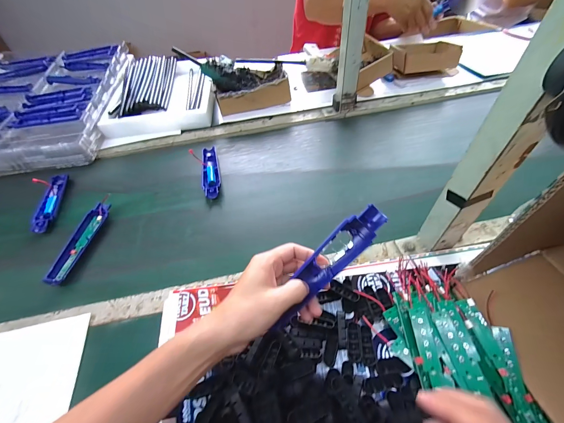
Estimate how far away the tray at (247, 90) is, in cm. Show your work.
Edge pixels: (214, 86), (289, 86)
Physical size ≈ 21.9 cm
Size in the image = 289 - 214 = 75 px
Focal length ≈ 260 px
Distance from the camera = focal length * physical size / size in the image = 260 * 21.9 / 75 = 75.9 cm
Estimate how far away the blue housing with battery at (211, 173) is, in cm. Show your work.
Edge pixels: (212, 146), (212, 200)
Physical size ≈ 12.1 cm
Size in the image = 200 - 146 = 54 px
Distance from the camera = focal length * physical size / size in the image = 260 * 12.1 / 54 = 58.3 cm
